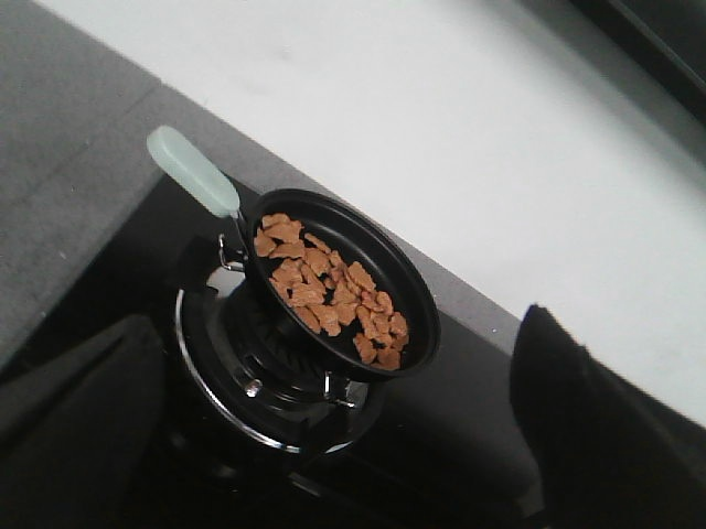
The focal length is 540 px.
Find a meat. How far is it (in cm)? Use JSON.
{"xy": [266, 245], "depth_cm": 37.4}
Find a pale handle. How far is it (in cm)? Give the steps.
Position in the image: (172, 151)
Endpoints: (151, 132), (237, 212)
Size in pixels = √((237 − 151)² + (212 − 132)²) = 117 px
Real size ≈ 6.4 cm
Distance from the camera = focal length × real size / size in pixels = 540 × 6.4 / 117 = 29.5 cm
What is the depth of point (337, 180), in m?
0.64
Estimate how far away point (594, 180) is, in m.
0.62
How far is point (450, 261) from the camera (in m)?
0.70
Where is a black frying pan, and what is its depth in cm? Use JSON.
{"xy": [332, 220], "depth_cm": 43.9}
